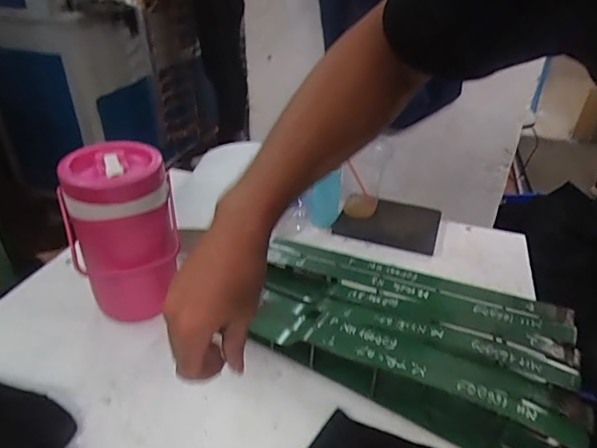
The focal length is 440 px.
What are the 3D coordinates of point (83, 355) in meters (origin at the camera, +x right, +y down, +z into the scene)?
(-0.310, 0.189, 0.637)

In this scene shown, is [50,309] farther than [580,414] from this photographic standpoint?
Yes

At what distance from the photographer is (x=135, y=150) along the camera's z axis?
63.7 centimetres

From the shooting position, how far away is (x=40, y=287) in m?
0.73

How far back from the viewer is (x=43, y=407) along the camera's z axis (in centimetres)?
52.7

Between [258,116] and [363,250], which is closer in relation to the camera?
[363,250]

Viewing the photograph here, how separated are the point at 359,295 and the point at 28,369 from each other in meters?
0.47

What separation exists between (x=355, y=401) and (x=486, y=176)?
0.66 metres

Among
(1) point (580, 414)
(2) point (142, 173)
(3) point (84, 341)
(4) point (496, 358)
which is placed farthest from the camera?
(3) point (84, 341)

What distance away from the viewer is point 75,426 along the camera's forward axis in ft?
1.76

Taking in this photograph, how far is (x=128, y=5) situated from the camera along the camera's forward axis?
5.673ft

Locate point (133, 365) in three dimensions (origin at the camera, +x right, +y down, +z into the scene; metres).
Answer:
(-0.233, 0.200, 0.624)

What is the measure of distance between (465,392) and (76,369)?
50.7 centimetres

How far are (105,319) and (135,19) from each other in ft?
5.07

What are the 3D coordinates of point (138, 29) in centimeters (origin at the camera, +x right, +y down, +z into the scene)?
(-68.5, -83.5, 189.6)

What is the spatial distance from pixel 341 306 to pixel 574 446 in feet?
1.02

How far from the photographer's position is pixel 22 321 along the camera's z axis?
671mm

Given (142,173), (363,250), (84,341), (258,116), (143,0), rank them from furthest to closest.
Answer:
(143,0), (258,116), (363,250), (84,341), (142,173)

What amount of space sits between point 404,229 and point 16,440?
0.72m

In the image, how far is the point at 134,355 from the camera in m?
0.64

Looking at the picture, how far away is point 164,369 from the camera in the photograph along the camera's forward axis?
621mm

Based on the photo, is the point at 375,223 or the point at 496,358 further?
the point at 375,223

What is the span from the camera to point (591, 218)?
4.241ft
